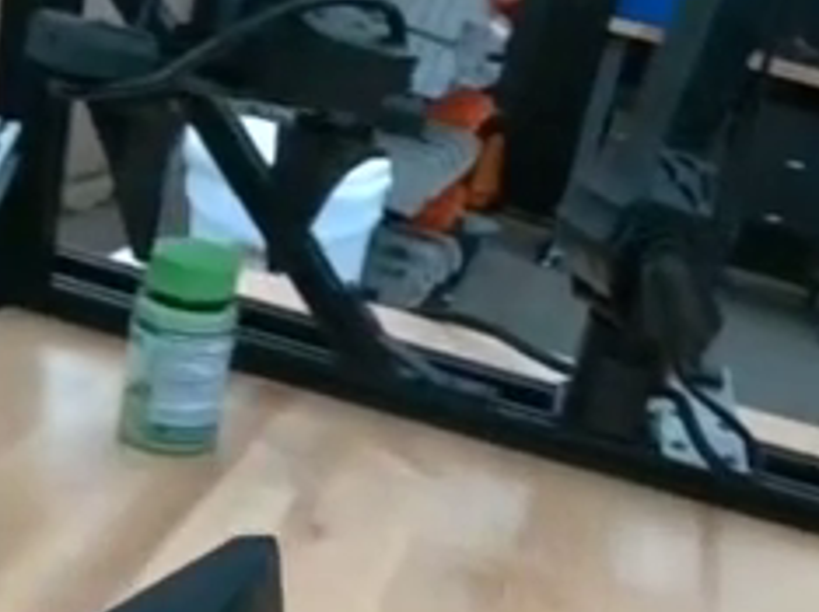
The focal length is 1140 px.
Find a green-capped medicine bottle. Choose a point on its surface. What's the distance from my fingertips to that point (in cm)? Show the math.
Where the fingertips would meet: pixel (582, 580), depth ≈ 10.9 cm
Green-capped medicine bottle: pixel (183, 306), depth ≈ 52.8 cm
Ahead = object depth - fingertip depth = 52.8 - 10.9 = 41.9 cm
Right of the fingertips ≈ -14.5 cm
Down from the fingertips ≈ -5.6 cm
Distance = sqrt(ahead^2 + right^2 + down^2) = sqrt(41.9^2 + (-14.5)^2 + (-5.6)^2) = 44.7 cm
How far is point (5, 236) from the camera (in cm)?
65.2
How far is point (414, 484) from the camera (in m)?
0.581
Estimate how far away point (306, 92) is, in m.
0.479
